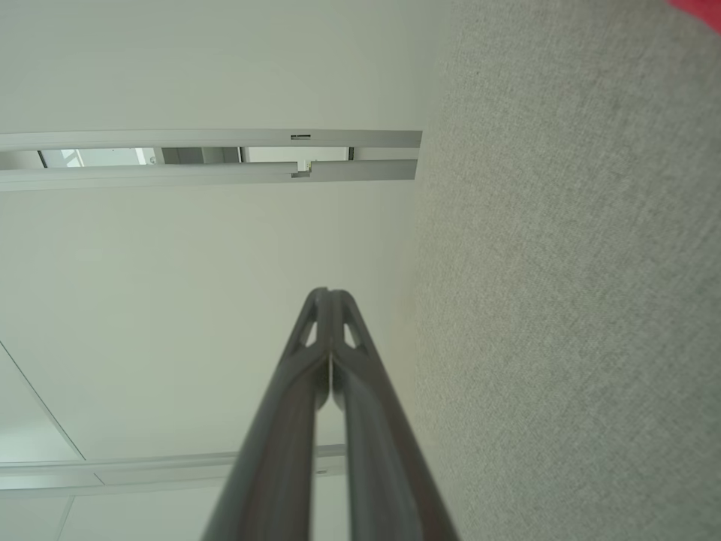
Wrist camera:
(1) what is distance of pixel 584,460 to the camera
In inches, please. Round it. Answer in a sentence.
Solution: Measured from the camera, pixel 584,460 is 7 in away.
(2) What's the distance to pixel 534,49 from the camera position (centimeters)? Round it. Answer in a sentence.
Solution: The estimated depth of pixel 534,49 from the camera is 21 cm.
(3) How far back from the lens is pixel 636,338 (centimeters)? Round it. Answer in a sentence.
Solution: Looking through the camera, pixel 636,338 is about 15 cm away.
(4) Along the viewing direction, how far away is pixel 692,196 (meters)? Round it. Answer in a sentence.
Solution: From the viewpoint of this photo, pixel 692,196 is 0.13 m away.
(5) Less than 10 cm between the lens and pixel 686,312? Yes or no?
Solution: No
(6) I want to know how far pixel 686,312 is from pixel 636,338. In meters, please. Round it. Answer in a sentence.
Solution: distance from pixel 686,312 to pixel 636,338 is roughly 0.02 m
